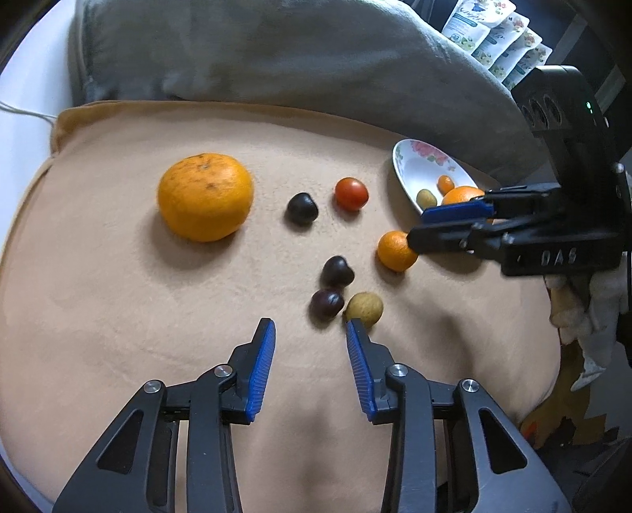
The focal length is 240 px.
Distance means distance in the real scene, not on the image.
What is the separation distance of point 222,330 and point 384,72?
0.923 feet

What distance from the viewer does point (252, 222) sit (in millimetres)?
172

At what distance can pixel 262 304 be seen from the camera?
0.148m

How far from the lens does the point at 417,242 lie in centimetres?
11.6

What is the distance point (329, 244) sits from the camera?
0.183 metres

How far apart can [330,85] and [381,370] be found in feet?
0.846

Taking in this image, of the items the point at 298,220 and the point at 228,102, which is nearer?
the point at 298,220

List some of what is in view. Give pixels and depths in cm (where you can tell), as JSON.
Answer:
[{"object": "large mandarin", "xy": [205, 197], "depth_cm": 12.5}, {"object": "grey blanket", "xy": [276, 51]}, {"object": "yellowish fruit", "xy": [365, 308], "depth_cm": 14.3}, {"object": "red tomato", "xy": [351, 193], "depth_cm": 18.2}, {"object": "packets", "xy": [497, 35]}]

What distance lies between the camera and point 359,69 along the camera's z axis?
18.6cm

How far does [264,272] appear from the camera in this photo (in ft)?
0.519

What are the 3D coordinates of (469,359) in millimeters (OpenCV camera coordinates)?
(148, 89, 173)

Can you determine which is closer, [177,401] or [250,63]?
[177,401]

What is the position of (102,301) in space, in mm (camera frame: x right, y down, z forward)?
(-134, 26, 113)

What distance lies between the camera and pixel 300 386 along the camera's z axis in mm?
131

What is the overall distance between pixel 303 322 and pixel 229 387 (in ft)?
0.274

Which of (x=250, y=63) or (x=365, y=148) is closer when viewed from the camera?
(x=250, y=63)

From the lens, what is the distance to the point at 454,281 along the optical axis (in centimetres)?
20.7

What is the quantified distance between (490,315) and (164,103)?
0.438m
